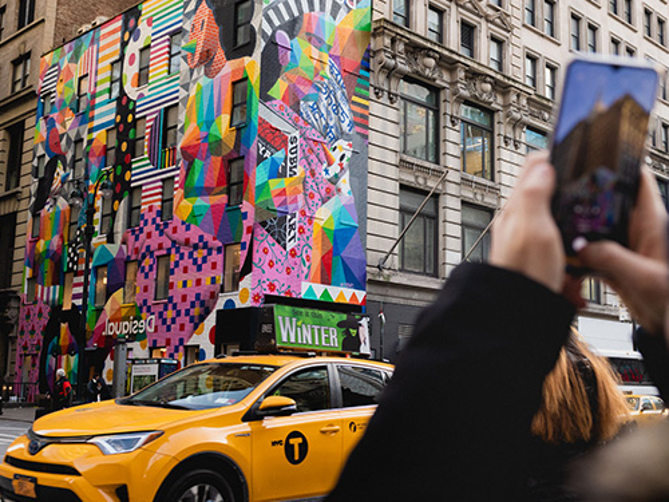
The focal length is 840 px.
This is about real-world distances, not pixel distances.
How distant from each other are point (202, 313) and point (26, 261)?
46.2 feet

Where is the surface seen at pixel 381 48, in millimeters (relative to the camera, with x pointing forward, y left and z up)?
(28462, -1627, 6869)

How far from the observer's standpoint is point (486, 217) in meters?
31.3

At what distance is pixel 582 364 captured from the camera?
305cm

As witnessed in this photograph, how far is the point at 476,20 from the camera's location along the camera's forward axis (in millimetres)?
31853

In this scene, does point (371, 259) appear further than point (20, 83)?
No

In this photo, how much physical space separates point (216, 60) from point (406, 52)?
6.56 meters

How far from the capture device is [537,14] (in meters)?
34.7

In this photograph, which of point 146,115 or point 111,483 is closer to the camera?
point 111,483

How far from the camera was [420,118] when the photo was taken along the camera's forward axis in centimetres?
2997

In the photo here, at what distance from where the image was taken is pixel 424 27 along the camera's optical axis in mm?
29945

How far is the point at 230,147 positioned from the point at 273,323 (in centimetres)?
629

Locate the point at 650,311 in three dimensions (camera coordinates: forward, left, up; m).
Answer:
(0.96, -0.37, -0.07)

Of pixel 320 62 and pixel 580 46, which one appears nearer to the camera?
pixel 320 62

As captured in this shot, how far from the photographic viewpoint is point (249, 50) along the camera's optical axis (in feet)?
90.5

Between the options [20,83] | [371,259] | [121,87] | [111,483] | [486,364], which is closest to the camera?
[486,364]

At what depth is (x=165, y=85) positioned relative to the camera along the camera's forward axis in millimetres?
31423

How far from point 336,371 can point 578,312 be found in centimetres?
768

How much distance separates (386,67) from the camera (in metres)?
28.6

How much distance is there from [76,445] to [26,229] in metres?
33.2

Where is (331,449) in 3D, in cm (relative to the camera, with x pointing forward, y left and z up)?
(818, 3, -192)

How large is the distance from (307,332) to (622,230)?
24952 mm

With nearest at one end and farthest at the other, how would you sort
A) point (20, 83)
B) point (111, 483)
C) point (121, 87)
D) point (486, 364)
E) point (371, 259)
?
point (486, 364) → point (111, 483) → point (371, 259) → point (121, 87) → point (20, 83)
